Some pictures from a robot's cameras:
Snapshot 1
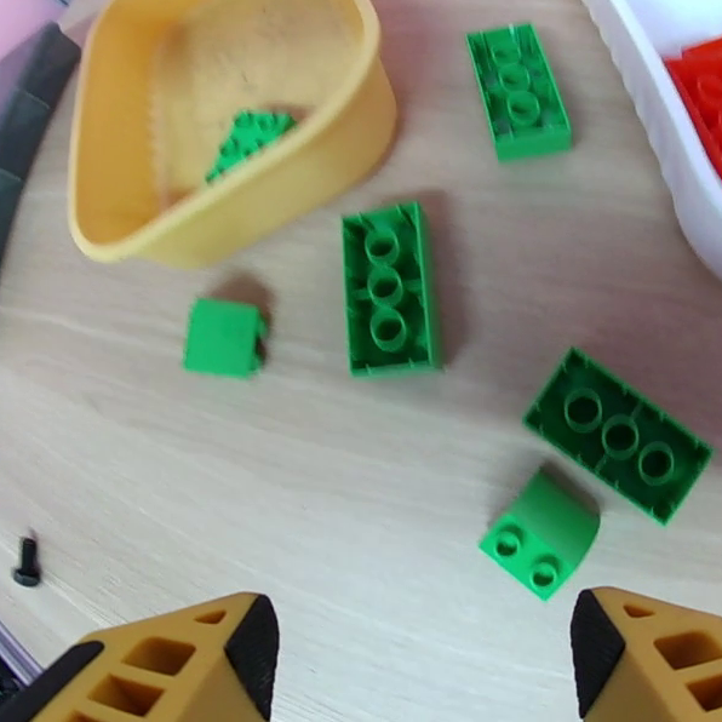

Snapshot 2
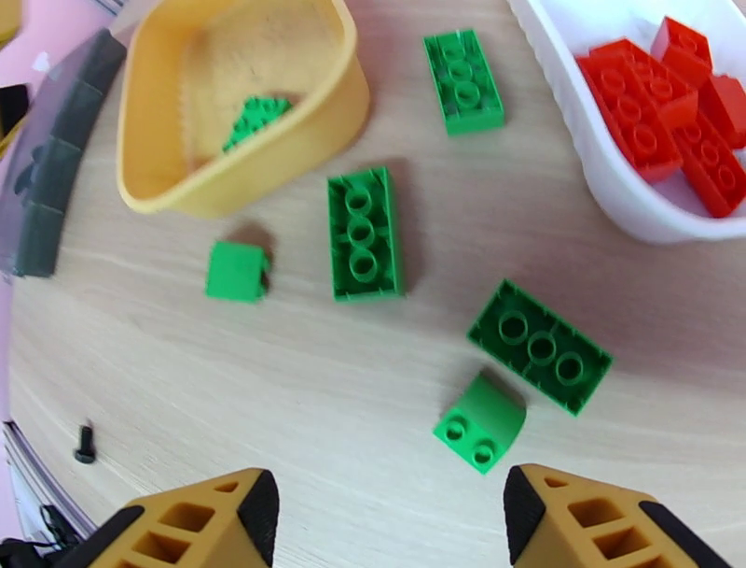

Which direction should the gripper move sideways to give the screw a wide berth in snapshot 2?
right

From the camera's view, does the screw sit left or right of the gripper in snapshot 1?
left

